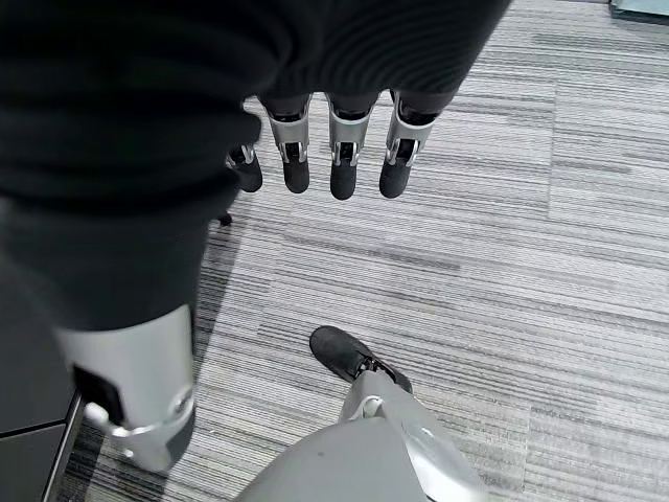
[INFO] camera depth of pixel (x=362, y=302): 0.56 metres
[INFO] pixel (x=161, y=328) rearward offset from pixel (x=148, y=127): 0.03 metres
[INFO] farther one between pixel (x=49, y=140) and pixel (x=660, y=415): pixel (x=660, y=415)
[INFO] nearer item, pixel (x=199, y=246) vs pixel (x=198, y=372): pixel (x=199, y=246)
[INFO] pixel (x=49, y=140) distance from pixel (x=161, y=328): 0.04 metres
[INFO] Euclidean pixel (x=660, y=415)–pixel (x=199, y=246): 0.67 metres
